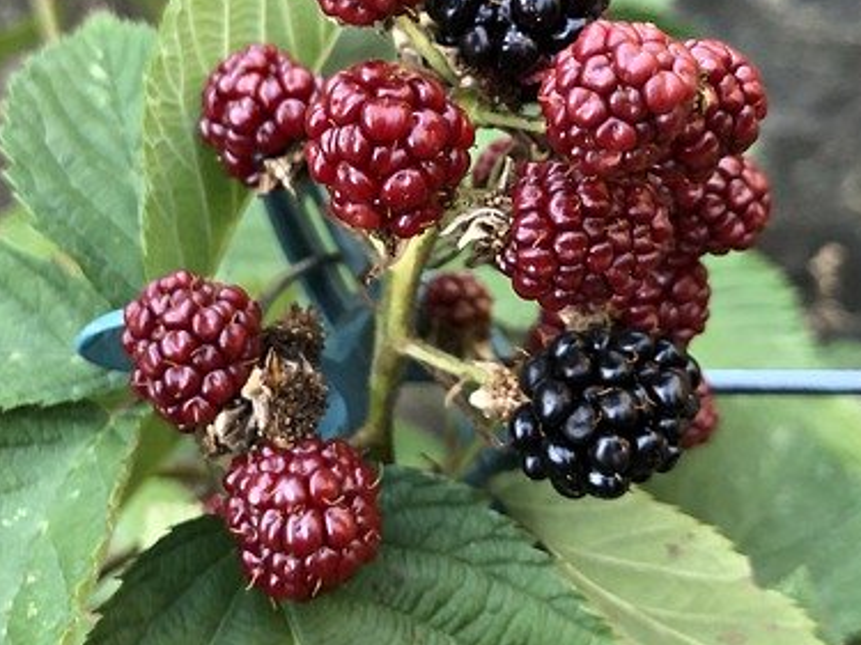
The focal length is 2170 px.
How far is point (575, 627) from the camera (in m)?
0.245
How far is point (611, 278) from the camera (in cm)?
22.0
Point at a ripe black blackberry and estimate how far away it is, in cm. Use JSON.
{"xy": [604, 409], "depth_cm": 22.2}
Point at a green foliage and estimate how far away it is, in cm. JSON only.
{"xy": [687, 600], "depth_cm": 26.1}
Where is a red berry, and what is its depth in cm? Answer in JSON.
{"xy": [386, 148], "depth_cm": 21.5}
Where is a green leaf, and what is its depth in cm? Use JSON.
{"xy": [207, 33], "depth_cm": 25.8}
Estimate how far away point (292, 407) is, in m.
0.240
